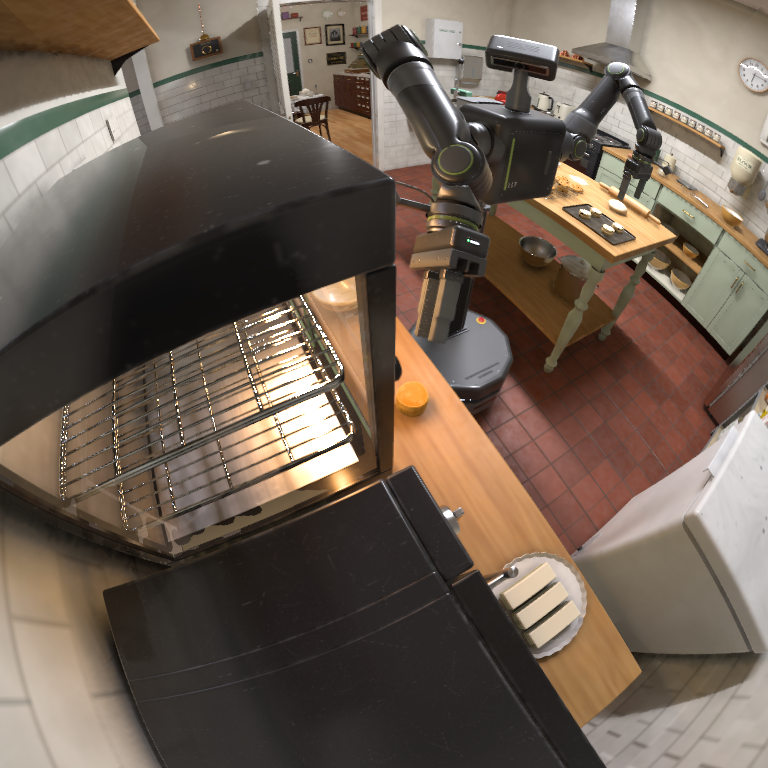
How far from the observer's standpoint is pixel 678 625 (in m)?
0.603

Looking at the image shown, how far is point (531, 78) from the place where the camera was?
8.676 ft

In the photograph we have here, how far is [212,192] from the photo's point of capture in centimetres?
16.9

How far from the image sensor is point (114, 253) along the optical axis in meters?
0.139

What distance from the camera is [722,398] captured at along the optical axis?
1463mm

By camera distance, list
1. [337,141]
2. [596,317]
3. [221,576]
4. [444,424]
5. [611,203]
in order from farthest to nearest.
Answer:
1. [337,141]
2. [596,317]
3. [611,203]
4. [444,424]
5. [221,576]

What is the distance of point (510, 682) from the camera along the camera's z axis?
201 mm

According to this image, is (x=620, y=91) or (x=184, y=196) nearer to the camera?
(x=184, y=196)

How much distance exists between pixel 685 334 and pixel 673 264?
0.901m

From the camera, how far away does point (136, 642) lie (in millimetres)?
205

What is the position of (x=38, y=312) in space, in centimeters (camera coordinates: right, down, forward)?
(-18.2, -3.8, 11.8)

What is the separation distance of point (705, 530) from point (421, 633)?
782 millimetres

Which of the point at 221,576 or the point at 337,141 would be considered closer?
the point at 221,576

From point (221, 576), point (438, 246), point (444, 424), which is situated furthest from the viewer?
point (444, 424)

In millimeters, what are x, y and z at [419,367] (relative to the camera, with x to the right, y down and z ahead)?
(73, -34, 719)

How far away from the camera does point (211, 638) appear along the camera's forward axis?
219mm

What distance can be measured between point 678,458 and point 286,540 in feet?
7.032

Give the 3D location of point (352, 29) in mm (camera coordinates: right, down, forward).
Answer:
(-636, -7157, 4460)

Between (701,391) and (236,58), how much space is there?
14.549 feet

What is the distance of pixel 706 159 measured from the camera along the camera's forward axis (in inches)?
61.94

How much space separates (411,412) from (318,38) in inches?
320.95

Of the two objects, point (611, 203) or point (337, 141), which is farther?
point (337, 141)

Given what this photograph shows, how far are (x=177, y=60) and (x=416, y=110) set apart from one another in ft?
10.281
